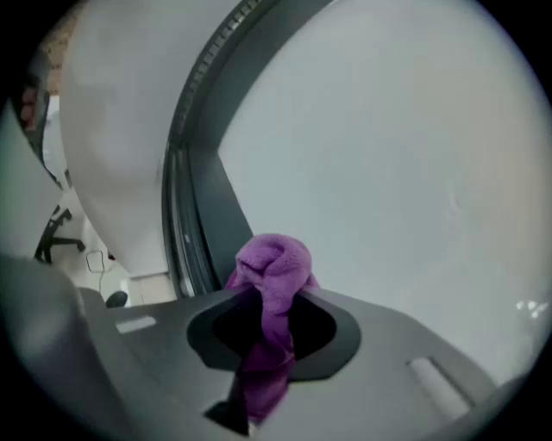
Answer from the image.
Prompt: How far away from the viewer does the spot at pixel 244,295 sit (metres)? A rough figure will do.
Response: approx. 0.08 metres

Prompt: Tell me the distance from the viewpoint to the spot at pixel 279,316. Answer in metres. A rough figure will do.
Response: approx. 0.08 metres

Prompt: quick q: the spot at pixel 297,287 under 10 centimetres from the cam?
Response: yes

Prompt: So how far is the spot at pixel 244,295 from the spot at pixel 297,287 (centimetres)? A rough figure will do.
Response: approx. 4 centimetres

